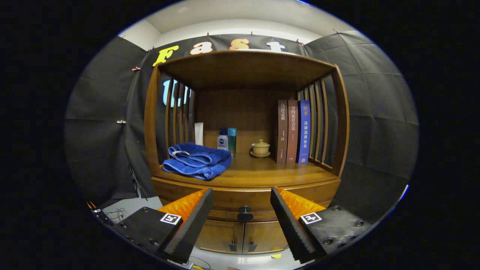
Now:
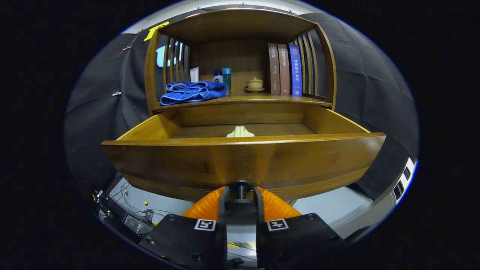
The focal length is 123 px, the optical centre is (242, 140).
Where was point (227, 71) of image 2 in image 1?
[233, 132]
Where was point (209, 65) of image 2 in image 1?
[215, 117]
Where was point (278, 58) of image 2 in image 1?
[288, 120]
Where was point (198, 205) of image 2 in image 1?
on the gripper
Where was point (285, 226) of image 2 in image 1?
on the gripper
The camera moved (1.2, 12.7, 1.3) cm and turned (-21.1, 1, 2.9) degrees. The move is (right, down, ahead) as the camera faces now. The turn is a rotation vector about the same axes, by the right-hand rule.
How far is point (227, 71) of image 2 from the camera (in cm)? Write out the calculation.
In image 1: (233, 132)
Lens distortion: too large to triangulate
Depth by eye: about 45.1 cm
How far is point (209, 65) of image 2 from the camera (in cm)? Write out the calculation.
In image 1: (215, 117)
Lens distortion: too large to triangulate
Depth by eye: about 50.0 cm
